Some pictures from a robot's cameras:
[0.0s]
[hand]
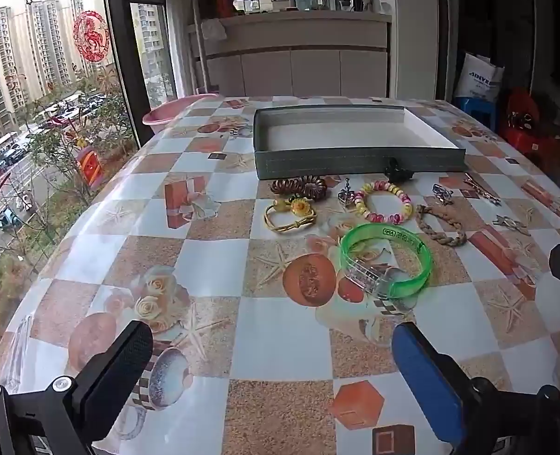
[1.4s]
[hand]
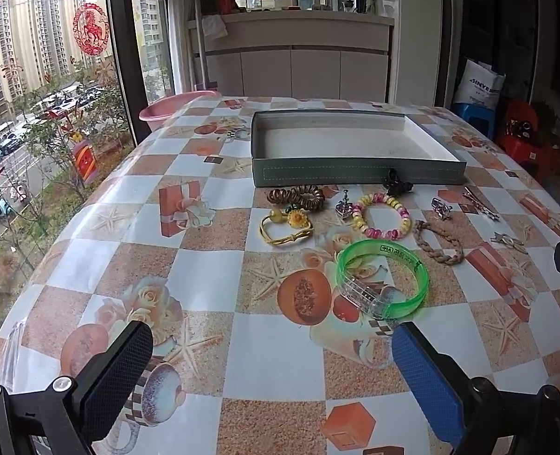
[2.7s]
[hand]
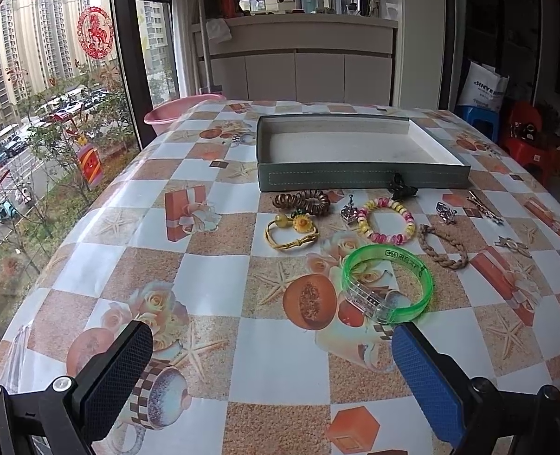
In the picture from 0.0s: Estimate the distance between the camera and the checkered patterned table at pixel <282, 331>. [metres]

Around 0.184 m

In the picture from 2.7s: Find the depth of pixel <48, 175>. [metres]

Around 0.718 m

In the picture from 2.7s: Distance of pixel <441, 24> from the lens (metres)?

Around 1.093 m

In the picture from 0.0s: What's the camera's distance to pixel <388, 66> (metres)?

Around 1.441 m

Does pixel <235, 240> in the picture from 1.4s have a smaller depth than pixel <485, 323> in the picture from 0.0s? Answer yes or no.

No

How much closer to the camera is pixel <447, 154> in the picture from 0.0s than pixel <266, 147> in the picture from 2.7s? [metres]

0.117 m

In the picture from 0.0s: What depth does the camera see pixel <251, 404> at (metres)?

Around 0.143 m

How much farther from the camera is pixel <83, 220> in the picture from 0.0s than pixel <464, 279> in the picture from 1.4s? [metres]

0.069 m

